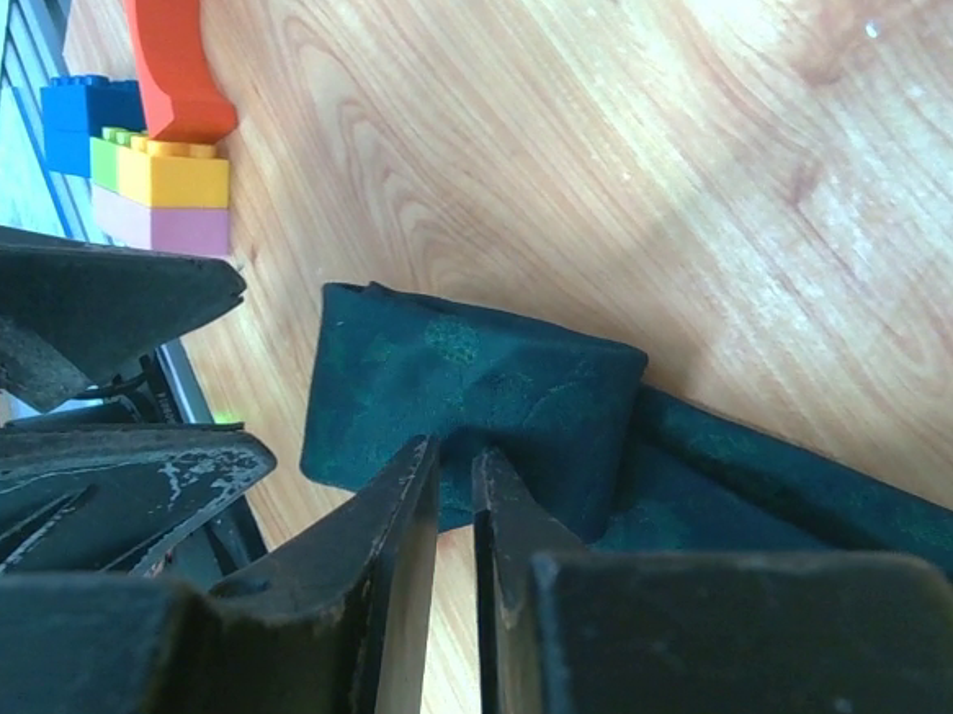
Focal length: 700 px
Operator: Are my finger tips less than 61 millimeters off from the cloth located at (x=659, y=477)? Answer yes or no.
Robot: Yes.
